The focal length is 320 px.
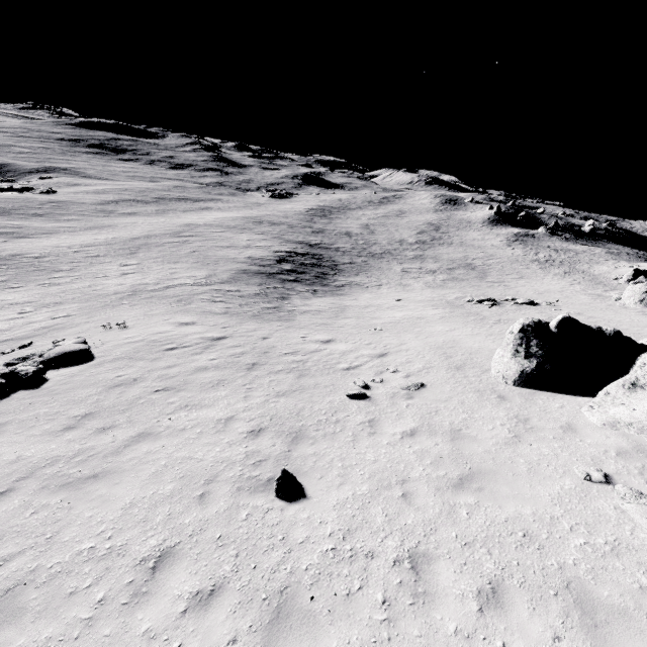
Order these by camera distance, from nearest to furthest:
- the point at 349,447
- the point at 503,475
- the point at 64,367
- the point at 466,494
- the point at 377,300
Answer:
the point at 466,494 → the point at 503,475 → the point at 349,447 → the point at 64,367 → the point at 377,300

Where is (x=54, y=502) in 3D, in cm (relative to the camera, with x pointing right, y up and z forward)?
(-543, -362, 652)

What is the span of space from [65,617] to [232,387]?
7086 mm

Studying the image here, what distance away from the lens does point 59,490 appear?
682cm

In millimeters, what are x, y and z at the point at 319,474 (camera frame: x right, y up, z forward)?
(-80, -3413, 7305)

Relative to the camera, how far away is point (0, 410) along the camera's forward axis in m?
9.84

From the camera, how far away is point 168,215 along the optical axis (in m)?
68.6

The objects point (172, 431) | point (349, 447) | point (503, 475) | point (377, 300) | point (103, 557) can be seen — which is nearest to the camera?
point (103, 557)

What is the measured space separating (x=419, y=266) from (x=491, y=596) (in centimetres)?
5136

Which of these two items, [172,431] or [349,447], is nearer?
[349,447]

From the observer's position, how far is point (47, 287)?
25.9 metres

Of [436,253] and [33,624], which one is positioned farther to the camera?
[436,253]

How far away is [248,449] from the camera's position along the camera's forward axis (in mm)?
8211

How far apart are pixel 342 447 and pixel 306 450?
91 cm

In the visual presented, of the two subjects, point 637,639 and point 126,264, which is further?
point 126,264

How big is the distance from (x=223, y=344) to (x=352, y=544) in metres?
11.5

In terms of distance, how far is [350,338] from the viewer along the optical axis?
18.0 metres

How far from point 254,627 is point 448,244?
73361 millimetres

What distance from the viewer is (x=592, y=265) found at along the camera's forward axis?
178 ft

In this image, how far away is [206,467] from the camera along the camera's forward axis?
24.8 feet

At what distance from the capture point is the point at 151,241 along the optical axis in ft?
133

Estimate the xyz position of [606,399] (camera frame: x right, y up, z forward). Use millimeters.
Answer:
(8066, -2179, 9234)

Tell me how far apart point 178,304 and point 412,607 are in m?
20.6
